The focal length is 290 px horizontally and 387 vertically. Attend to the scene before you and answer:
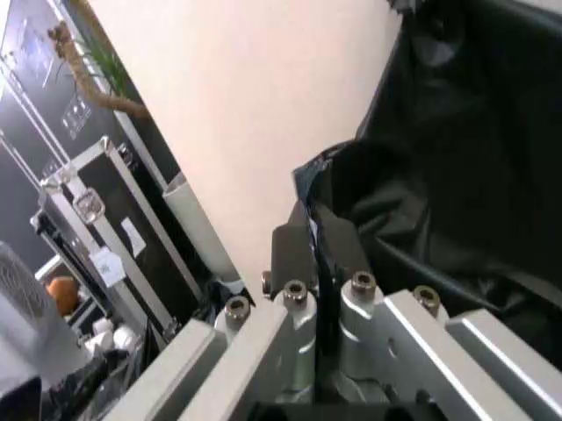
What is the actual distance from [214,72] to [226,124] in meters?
0.083

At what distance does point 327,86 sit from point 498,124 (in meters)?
0.233

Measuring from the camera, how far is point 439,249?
420mm

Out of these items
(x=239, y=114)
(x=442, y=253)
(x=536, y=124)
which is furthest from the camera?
(x=239, y=114)

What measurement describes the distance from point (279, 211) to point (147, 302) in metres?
0.729

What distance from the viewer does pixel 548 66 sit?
0.937 ft

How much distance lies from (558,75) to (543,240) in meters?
0.166

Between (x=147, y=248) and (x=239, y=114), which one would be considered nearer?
(x=239, y=114)

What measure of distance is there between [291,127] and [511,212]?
34.2 centimetres

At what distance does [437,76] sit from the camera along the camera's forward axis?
34.2 cm

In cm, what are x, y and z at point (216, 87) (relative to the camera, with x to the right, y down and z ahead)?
(-12.1, -18.5, 56.6)

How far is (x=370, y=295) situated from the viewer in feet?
0.281

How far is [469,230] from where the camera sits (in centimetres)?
40.8

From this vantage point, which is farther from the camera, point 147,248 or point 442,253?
point 147,248

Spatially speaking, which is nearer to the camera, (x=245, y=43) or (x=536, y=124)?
(x=536, y=124)

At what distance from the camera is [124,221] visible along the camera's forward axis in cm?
106.9

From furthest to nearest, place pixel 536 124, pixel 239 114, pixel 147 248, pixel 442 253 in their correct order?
pixel 147 248
pixel 239 114
pixel 442 253
pixel 536 124

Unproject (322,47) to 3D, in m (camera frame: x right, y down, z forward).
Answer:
(0.069, -0.187, 0.434)

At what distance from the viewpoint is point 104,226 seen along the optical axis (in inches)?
40.06

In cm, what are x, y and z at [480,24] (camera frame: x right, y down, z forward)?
(21.9, -15.1, 30.3)

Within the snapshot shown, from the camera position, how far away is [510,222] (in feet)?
1.239

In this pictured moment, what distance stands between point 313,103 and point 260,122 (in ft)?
0.388

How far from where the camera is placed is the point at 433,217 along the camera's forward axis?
41.4 centimetres
